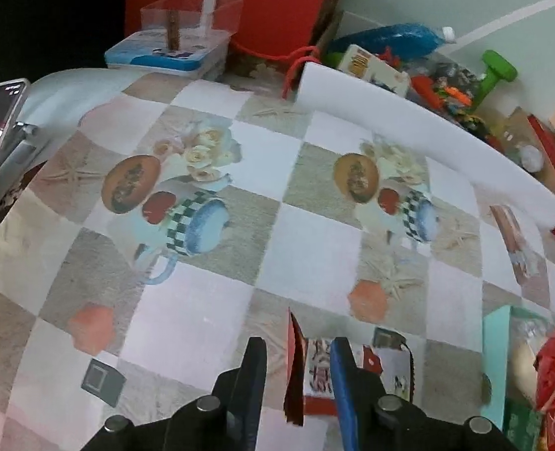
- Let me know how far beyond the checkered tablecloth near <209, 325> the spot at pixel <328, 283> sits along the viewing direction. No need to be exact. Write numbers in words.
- three centimetres
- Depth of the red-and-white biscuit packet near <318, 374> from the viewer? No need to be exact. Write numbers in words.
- thirteen centimetres
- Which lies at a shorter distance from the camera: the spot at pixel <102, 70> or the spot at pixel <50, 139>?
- the spot at pixel <50, 139>
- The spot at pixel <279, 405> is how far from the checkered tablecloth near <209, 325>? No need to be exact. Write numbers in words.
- six centimetres
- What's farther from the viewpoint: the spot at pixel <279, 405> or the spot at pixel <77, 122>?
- the spot at pixel <77, 122>
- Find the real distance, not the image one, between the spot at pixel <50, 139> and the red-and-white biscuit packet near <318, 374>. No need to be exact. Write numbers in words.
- twenty-nine centimetres
